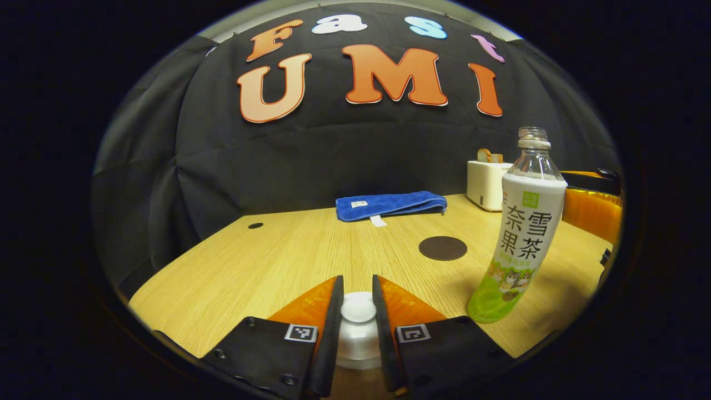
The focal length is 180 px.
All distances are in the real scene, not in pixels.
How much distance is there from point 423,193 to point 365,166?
0.216m

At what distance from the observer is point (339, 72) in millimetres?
444

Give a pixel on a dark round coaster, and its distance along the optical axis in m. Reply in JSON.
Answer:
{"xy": [442, 248], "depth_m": 0.299}

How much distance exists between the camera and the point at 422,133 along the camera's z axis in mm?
511

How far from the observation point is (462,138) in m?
0.506

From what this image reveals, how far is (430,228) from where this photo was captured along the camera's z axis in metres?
0.391

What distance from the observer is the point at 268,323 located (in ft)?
0.209

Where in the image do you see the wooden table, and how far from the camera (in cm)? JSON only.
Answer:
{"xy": [266, 261], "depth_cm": 31.1}

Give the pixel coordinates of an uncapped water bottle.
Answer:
(519, 233)

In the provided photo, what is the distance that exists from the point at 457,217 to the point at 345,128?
1.506 ft

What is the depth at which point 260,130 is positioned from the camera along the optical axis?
50.4 cm

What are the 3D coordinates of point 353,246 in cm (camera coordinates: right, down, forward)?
(-0.5, 10.0, 36.2)

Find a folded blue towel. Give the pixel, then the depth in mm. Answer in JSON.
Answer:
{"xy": [389, 204], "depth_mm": 539}

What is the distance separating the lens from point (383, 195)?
0.604 m

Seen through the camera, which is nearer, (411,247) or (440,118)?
(411,247)

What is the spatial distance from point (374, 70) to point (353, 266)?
25.66 inches

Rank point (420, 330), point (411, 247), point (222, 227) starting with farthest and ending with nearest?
point (222, 227) > point (411, 247) > point (420, 330)

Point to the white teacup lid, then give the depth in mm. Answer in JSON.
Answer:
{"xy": [358, 307], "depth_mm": 98}

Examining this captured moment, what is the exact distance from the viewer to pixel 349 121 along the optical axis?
521 millimetres

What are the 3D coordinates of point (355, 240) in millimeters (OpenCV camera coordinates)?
(0, 92, 388)

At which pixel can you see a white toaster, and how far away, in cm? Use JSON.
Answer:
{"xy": [487, 183], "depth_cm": 40.5}

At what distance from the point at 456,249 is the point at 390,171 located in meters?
0.383

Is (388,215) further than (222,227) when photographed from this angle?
No
